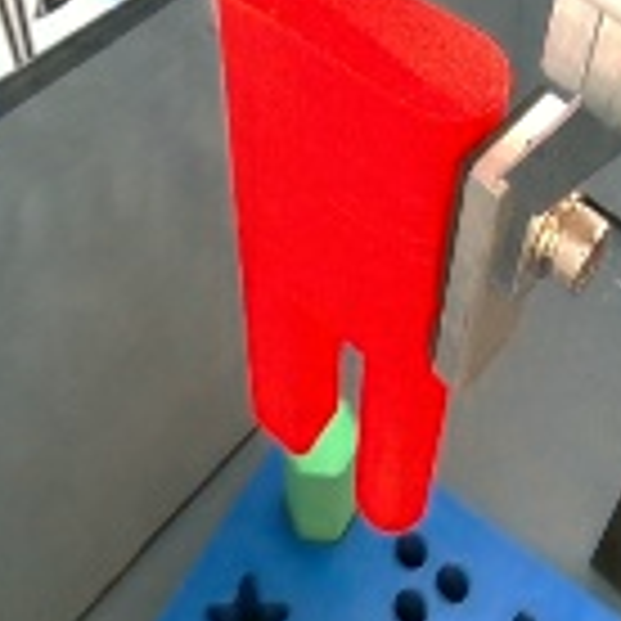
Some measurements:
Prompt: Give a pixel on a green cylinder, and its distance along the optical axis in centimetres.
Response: (317, 483), 35.9 centimetres

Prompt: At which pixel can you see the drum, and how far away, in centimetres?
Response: drum not found

